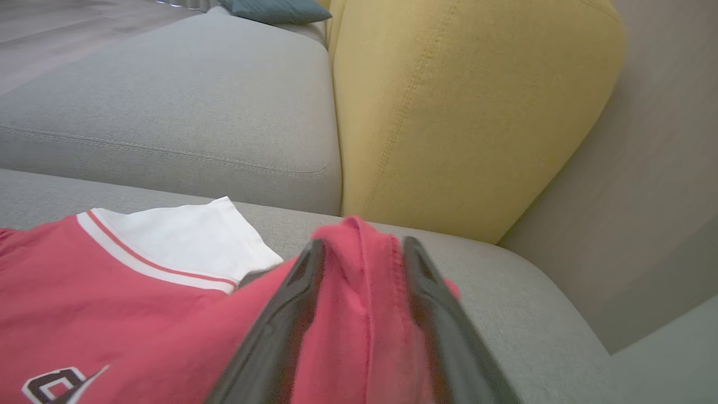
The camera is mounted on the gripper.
How far does the camera sit from the yellow backrest at 449,113? Answer in a sentence.
The depth is 0.343 metres.
How far does the camera sit from the spot at 462,192? Answer in a sentence.
The depth is 0.424 metres.
How far does the camera sit from the spot at 305,18? Answer in a sentence.
The depth is 1.291 metres.
How far does the camera sit from the spot at 188,26? Answer in a sentence.
The depth is 0.818 metres.
How far does the camera sit from the spot at 207,174? Answer in a sentence.
The depth is 0.417 metres.
How far does the camera sit from the spot at 143,290? Answer in a sentence.
The depth is 0.185 metres.
How far from the camera would you say the spot at 519,188 is? Tell me briefly.
0.432 metres or so.
